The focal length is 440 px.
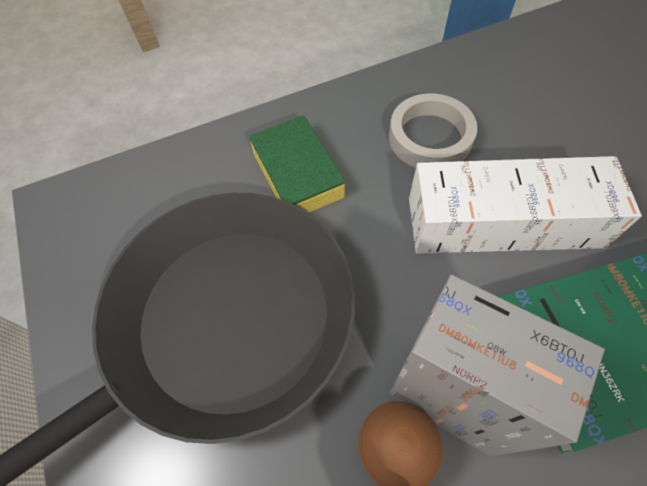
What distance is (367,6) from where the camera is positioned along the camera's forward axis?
1.872 metres

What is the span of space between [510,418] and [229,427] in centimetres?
22.3

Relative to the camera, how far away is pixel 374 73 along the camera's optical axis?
0.600 m

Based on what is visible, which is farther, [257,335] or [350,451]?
[257,335]

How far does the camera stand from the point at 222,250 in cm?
47.3

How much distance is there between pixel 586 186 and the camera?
16.58 inches

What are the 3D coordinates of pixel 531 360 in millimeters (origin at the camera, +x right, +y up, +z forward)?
(121, -68, 255)

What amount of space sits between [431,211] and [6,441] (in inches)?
26.72

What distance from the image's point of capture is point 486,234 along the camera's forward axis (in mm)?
431

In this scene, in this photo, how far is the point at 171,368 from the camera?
1.360ft

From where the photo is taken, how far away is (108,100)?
166.3 cm

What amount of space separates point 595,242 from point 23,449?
1.789ft

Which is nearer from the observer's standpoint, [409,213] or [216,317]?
[216,317]

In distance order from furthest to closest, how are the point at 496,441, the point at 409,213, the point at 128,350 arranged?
the point at 409,213 → the point at 128,350 → the point at 496,441

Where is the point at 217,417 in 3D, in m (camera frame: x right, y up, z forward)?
(-0.093, -0.154, 0.386)

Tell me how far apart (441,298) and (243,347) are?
22.0cm

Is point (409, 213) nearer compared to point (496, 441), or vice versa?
point (496, 441)

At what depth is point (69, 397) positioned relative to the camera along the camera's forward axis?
0.410m

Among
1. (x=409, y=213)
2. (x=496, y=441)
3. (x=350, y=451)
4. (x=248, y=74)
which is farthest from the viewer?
(x=248, y=74)

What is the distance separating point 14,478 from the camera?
0.334 meters

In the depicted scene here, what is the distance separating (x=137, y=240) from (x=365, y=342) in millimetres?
248

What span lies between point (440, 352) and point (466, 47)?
0.512m

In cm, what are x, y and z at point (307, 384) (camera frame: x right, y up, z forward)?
(-1.4, -12.4, 38.3)
